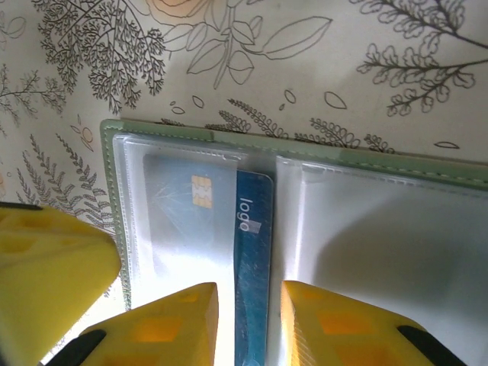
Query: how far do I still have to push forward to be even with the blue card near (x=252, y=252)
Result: About 0.6 inches, forward only.
